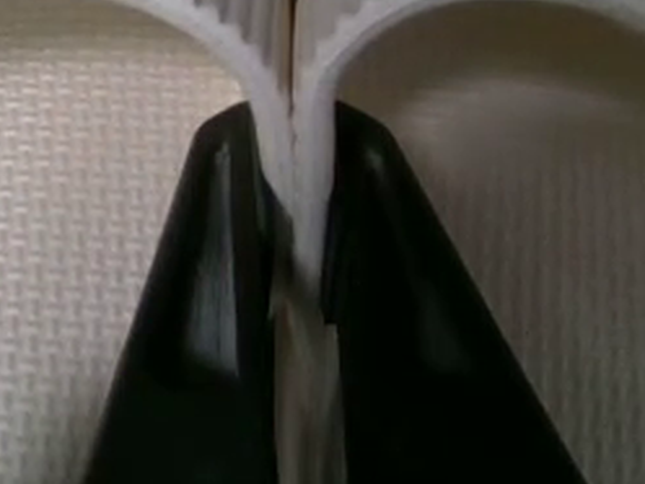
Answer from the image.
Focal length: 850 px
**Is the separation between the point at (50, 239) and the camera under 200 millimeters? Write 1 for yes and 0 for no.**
1

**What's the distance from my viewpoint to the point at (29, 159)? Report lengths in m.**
0.128 meters.

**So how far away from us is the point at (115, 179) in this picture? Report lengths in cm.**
Looks like 12.4 centimeters.

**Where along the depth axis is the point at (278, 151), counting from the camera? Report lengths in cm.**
The point at (278, 151) sits about 10.2 centimeters away.

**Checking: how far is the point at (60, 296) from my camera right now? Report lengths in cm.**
That's 11.5 centimeters.

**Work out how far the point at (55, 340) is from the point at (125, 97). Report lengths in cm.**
3.9 centimeters

